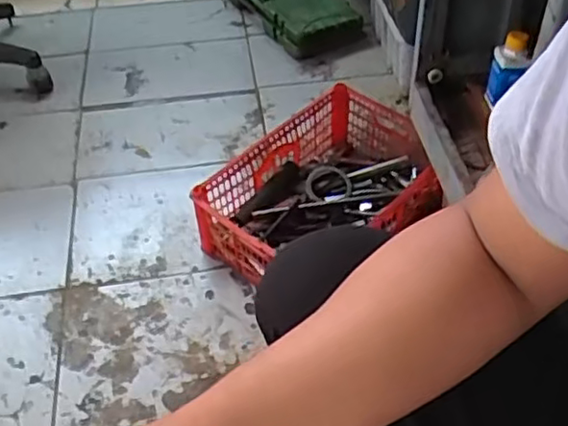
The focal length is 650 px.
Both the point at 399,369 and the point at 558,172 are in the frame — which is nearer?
the point at 558,172

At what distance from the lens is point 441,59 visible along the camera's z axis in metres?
0.973

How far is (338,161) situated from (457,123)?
0.260 meters

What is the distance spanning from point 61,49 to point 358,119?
0.750 meters

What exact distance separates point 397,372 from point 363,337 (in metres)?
0.031

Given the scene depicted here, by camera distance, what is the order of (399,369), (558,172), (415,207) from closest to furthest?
(558,172) < (399,369) < (415,207)

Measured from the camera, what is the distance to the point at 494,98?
1.018m

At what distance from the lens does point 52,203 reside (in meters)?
1.225

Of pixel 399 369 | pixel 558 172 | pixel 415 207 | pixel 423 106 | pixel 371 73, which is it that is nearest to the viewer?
pixel 558 172

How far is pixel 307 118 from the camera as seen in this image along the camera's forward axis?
1156mm

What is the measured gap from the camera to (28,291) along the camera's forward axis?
43.37 inches

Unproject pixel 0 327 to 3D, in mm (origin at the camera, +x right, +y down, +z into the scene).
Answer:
(-452, 183, 1052)

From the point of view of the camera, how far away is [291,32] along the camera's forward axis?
4.491ft

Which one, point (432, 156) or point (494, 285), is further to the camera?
point (432, 156)

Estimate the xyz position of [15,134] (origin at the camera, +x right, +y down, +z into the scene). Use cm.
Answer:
(-55.1, -16.2, 135.7)

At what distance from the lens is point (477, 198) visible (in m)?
0.430

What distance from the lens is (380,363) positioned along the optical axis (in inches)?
15.33

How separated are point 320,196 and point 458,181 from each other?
0.296 metres

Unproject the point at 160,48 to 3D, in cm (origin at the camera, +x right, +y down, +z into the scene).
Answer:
(-27.7, -37.0, 147.8)

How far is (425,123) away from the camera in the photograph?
986 millimetres

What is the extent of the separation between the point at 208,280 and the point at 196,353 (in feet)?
0.442

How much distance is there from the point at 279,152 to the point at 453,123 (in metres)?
0.301

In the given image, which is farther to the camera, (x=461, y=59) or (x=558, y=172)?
(x=461, y=59)
